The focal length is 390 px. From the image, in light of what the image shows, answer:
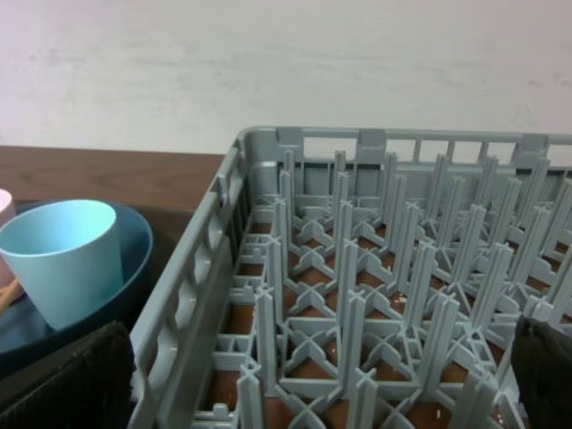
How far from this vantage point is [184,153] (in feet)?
2.061

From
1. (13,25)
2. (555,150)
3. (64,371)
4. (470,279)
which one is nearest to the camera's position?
(64,371)

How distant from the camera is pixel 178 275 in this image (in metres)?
0.224

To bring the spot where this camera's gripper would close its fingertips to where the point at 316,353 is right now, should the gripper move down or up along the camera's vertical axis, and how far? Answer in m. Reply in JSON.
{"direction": "down", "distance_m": 0.063}

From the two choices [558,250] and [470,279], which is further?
[558,250]

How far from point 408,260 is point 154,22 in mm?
463

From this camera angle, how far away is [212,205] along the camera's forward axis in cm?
29.4

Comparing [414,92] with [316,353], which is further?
[414,92]

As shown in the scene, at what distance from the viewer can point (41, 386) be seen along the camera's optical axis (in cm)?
7.1

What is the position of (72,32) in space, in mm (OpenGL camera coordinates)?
(-298, 255, -559)

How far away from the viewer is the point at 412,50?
19.82 inches

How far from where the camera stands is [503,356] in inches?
10.19

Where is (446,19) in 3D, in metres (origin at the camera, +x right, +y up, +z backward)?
(0.206, 0.251, -0.480)

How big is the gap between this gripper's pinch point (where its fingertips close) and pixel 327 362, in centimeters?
18.5

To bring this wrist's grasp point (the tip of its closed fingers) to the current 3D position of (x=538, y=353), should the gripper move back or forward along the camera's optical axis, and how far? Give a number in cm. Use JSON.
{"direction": "back", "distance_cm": 1.9}

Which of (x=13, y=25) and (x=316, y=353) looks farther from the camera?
(x=13, y=25)

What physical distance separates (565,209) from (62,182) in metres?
0.608

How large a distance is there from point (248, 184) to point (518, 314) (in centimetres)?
28.9

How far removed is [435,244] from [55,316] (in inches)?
13.12

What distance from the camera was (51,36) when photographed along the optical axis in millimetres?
566

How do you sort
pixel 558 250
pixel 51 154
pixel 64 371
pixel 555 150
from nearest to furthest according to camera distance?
pixel 64 371 → pixel 558 250 → pixel 555 150 → pixel 51 154

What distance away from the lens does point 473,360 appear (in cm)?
25.9

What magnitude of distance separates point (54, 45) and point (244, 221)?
41.2cm

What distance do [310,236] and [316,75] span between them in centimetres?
25.4

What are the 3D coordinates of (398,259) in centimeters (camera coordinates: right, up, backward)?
(10.0, -3.9, -33.6)

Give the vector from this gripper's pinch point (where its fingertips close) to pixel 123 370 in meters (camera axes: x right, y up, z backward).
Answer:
(-0.046, -0.003, -0.002)

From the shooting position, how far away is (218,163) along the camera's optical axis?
59.2 centimetres
